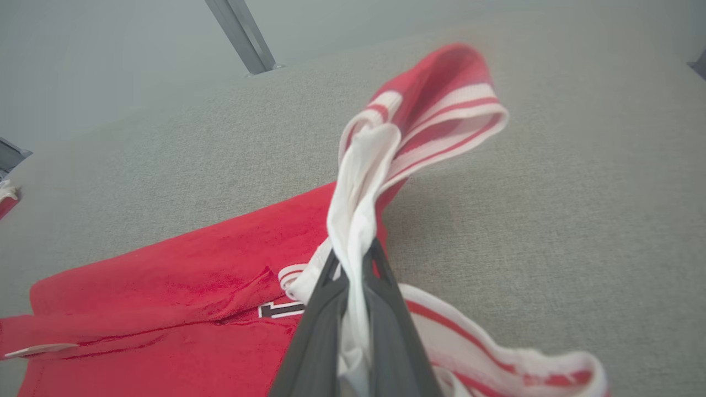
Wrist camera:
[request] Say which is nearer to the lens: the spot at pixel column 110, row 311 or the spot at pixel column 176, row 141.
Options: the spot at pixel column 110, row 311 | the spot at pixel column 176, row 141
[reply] the spot at pixel column 110, row 311
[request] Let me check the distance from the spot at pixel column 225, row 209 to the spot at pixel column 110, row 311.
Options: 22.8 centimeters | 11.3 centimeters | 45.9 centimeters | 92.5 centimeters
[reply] 11.3 centimeters
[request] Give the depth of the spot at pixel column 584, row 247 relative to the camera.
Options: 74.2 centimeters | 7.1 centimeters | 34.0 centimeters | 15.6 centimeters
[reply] 15.6 centimeters
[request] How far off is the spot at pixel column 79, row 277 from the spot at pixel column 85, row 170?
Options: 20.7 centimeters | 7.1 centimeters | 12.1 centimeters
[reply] 20.7 centimeters
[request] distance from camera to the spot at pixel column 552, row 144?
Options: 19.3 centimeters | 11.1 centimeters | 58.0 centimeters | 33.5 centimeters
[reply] 19.3 centimeters
